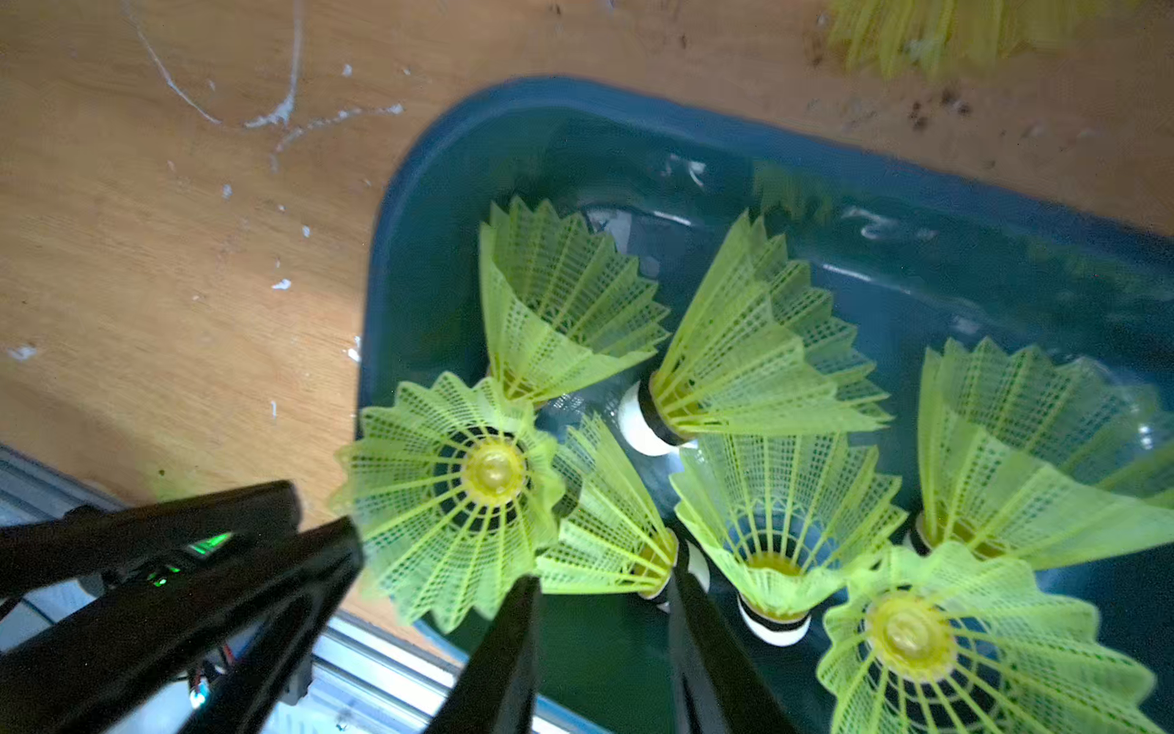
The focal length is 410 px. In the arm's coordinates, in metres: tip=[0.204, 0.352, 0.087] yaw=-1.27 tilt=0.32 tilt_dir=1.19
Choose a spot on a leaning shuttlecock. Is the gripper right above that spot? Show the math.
Leaning shuttlecock: pixel (603, 509)
Spot straight below the gripper: (630, 476)
Gap right in the picture ≈ -0.008 m
Gap up in the picture ≈ -0.009 m
Picture right, in the arm's axes = (cos(yaw), sin(yaw)) = (cos(-1.27), sin(-1.27)) = (0.296, -0.955)
Picture up, in the arm's axes = (-sin(yaw), cos(yaw)) = (0.955, 0.296)
Move = gap right × picture right + gap up × picture up = -0.008 × (0.296, -0.955) + (-0.009) × (0.955, 0.296) = (-0.011, 0.005) m
Target = tip + move = (0.204, 0.352) + (-0.011, 0.005) = (0.193, 0.357) m
Length of the move = √((-0.011)² + 0.005²) = 0.012 m
Lined up (within 0.02 m)? 0.012 < 0.02, so yes
